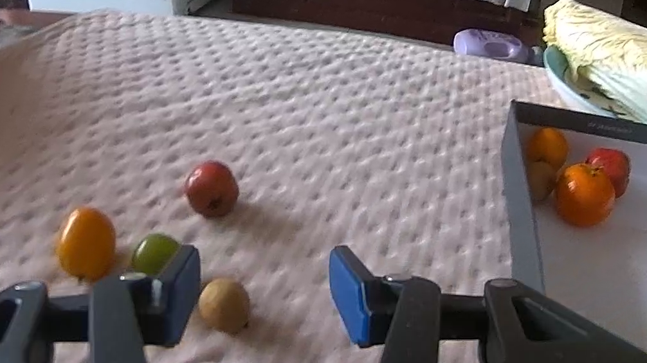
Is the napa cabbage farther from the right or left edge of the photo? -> left
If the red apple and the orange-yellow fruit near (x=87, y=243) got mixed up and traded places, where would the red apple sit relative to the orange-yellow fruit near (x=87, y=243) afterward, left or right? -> left
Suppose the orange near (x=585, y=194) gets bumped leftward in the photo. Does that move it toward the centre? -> yes
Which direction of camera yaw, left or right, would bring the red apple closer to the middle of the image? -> left
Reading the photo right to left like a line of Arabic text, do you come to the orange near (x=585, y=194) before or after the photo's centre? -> before
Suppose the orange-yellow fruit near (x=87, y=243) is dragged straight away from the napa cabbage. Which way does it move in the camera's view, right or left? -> left
